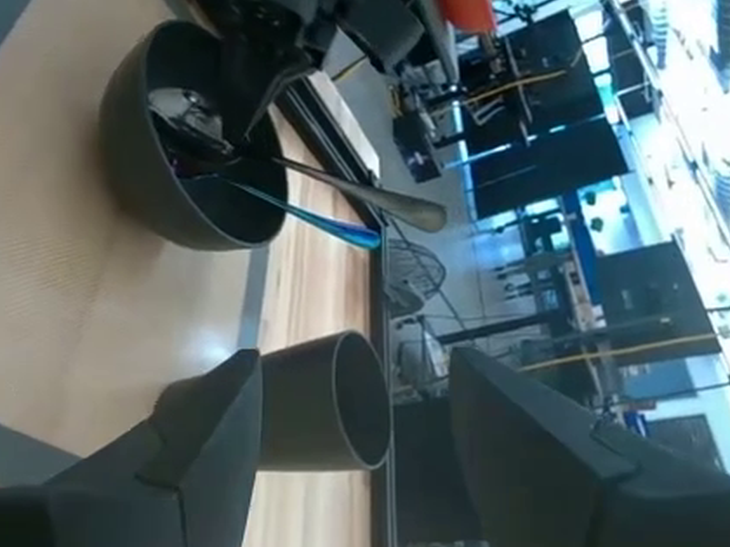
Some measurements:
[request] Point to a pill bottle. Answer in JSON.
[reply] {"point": null}
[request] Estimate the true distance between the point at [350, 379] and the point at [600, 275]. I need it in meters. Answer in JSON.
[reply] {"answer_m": 3.38}
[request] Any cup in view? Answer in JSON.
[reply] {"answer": true}
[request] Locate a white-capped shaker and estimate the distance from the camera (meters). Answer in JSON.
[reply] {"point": null, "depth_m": null}
